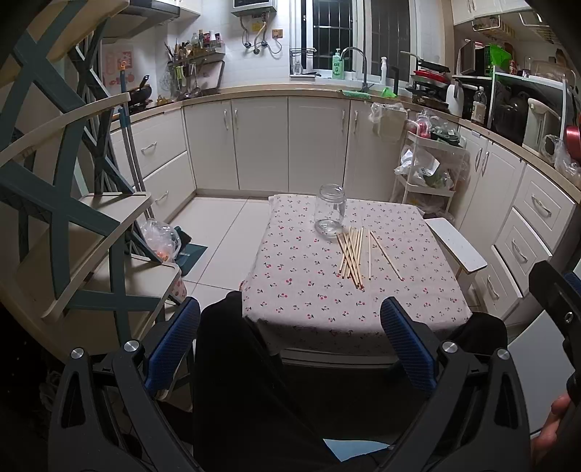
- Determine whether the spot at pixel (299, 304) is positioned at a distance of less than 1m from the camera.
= Yes.
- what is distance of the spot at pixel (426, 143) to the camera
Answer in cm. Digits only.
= 100.5
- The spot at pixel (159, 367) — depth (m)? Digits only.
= 0.063
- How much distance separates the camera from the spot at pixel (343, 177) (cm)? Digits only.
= 150.7
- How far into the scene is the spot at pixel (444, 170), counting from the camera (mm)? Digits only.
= 1074
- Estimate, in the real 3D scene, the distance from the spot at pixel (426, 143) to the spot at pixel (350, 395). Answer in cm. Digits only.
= 127.5
